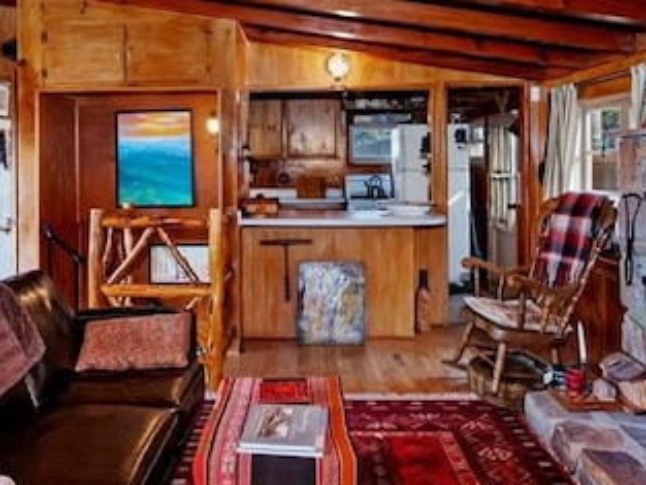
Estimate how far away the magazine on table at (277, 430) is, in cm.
207.8
